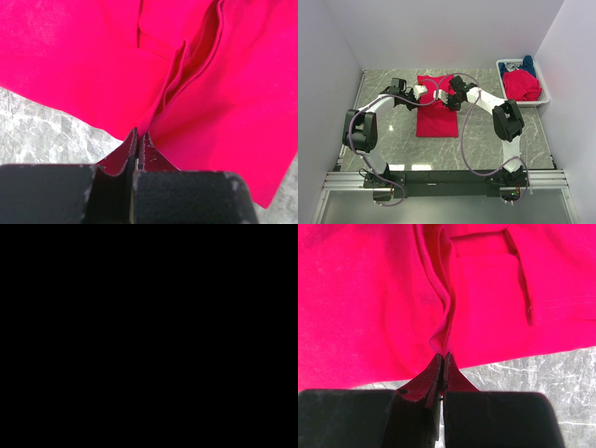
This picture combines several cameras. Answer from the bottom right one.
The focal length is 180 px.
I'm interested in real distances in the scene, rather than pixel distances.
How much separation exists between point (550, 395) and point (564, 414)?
0.043 meters

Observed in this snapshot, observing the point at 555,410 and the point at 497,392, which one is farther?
the point at 555,410

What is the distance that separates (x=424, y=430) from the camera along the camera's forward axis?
0.199 ft

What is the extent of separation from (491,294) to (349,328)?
13.9 cm

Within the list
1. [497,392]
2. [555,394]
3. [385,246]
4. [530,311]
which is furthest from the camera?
[555,394]

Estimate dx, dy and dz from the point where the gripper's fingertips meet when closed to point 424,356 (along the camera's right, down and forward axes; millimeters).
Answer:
(-21, 3, 35)

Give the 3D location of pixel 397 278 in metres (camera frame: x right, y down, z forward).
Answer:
(-0.048, -0.051, 0.165)

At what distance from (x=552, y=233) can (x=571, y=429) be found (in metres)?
0.261

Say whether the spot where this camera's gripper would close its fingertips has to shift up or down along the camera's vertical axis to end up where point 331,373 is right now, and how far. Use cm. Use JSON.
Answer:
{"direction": "down", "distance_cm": 2.1}

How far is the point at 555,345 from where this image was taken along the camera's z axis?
20.3 centimetres

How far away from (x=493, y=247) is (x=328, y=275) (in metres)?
0.148

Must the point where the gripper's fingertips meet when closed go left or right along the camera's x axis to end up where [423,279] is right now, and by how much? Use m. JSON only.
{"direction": "left", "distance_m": 0.019}

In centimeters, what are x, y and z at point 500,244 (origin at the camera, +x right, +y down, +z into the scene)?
(4.4, -8.1, 16.2)

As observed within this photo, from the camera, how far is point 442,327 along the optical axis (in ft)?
0.576

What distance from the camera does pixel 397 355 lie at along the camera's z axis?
0.605ft

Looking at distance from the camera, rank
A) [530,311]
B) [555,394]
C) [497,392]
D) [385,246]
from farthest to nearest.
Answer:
[555,394] → [530,311] → [385,246] → [497,392]

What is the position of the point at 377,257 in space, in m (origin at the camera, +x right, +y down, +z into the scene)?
(-0.065, -0.068, 0.159)

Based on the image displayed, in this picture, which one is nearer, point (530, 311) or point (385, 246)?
point (385, 246)

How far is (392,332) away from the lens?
178mm

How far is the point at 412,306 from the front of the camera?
172 millimetres

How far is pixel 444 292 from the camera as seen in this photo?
161 mm

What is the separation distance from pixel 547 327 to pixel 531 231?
0.315 feet

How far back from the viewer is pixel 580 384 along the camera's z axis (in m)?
0.235

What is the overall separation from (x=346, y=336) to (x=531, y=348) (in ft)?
0.631

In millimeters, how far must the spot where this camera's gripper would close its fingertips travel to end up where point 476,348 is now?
55

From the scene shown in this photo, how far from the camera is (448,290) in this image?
165 millimetres
